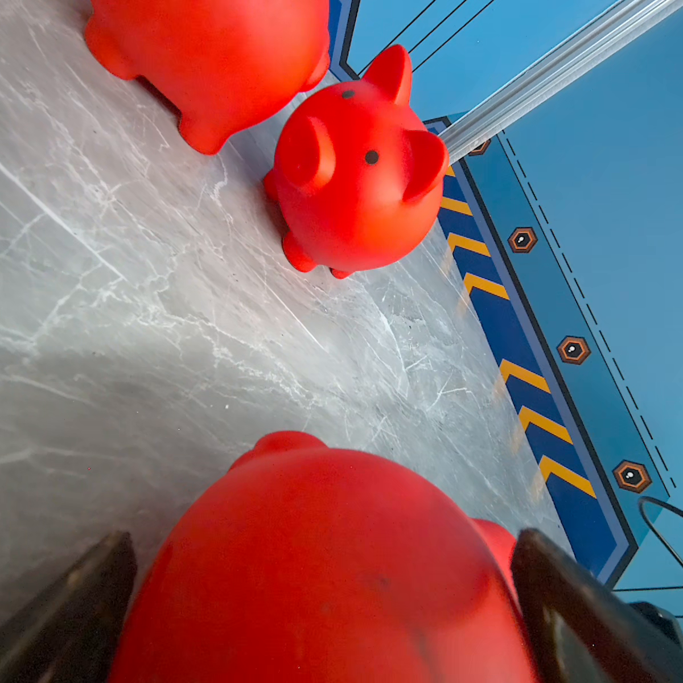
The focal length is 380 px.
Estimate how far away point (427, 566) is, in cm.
7.7
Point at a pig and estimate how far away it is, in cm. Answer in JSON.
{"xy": [354, 181], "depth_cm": 19.7}
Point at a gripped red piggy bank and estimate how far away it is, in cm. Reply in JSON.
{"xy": [229, 55], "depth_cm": 16.9}
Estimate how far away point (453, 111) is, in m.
0.687
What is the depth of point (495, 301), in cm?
69.5
